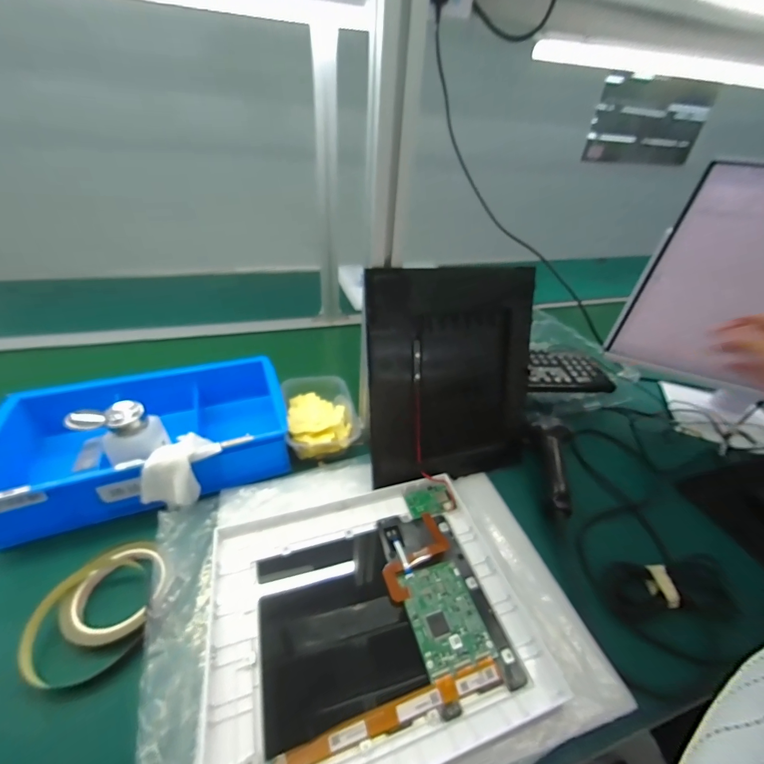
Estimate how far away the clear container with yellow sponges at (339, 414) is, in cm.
57.0
